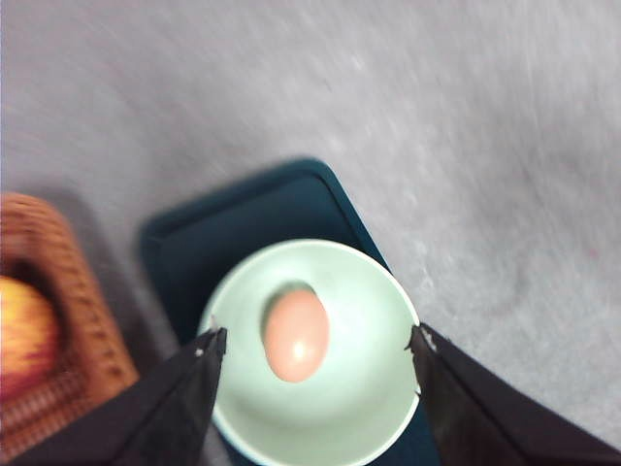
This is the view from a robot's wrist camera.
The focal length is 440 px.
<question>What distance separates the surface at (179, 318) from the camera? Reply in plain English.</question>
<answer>The surface at (179, 318) sits about 316 mm away.</answer>
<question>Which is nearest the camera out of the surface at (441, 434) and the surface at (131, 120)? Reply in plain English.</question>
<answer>Looks like the surface at (441, 434).</answer>
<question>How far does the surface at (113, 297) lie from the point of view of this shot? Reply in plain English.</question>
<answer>Approximately 316 mm.</answer>
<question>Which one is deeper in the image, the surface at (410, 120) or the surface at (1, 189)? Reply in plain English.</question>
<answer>I'd go with the surface at (410, 120).</answer>
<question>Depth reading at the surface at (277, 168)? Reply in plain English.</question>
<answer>It's roughly 363 mm from the lens.</answer>
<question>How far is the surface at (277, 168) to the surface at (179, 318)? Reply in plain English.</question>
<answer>Roughly 140 mm in a straight line.</answer>
